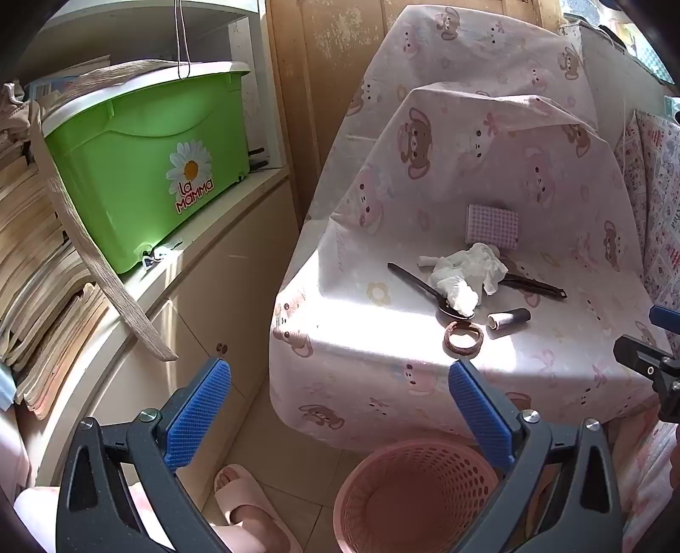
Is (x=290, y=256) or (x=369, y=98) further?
(x=290, y=256)

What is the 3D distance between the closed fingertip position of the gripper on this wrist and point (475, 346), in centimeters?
13.9

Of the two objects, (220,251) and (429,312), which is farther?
(220,251)

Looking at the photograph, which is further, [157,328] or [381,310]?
[157,328]

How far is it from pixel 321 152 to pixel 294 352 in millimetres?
647

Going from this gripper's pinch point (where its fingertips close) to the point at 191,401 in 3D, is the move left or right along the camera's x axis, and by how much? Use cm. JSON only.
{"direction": "left", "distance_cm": 5.1}

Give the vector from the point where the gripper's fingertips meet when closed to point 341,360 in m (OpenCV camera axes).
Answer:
(0.003, 0.036, 0.103)

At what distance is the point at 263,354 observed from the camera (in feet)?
2.02

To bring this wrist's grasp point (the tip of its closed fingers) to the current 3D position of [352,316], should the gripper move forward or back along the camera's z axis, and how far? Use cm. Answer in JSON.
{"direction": "forward", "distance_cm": 11.7}

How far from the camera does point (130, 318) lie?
9.78 inches

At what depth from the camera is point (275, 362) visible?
27.0 centimetres

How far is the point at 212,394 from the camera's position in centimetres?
8.8

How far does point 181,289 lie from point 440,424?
414 mm

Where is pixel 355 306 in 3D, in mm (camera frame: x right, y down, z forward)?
(18, 22, 258)

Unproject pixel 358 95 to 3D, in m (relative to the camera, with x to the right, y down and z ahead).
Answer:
(0.033, -0.307, 0.345)

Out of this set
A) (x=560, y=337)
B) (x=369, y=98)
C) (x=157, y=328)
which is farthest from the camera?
(x=369, y=98)

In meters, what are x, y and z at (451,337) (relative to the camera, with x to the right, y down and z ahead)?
(0.102, 0.048, 0.218)

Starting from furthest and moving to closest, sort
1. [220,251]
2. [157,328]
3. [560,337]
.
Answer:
1. [220,251]
2. [157,328]
3. [560,337]

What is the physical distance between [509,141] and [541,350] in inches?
10.21

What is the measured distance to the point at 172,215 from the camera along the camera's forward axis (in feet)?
1.17

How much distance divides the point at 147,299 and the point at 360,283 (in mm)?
280

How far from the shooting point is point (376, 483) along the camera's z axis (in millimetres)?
412

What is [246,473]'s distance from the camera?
0.45 m

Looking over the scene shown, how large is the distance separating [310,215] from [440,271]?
0.740ft

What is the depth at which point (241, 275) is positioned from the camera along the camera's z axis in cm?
49.2

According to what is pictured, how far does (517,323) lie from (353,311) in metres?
0.17

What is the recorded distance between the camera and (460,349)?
202mm
